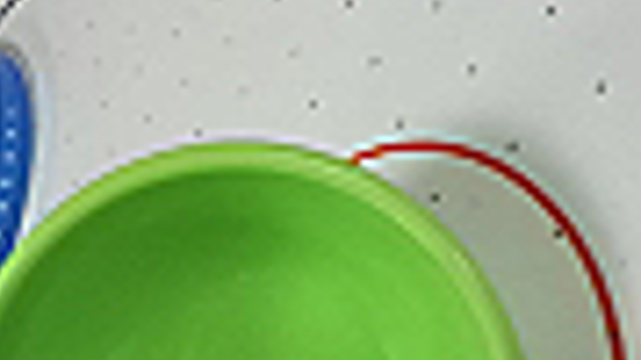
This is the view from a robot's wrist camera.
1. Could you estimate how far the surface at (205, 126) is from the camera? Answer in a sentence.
The distance from the camera to the surface at (205, 126) is 24.6 centimetres.
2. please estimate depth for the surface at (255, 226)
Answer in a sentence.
From the lens, the surface at (255, 226) is about 15.5 centimetres away.
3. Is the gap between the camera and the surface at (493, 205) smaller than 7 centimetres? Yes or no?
No.
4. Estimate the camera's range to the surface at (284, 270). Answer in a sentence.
The estimated depth of the surface at (284, 270) from the camera is 16.4 centimetres.
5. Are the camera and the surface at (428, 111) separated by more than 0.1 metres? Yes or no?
Yes.
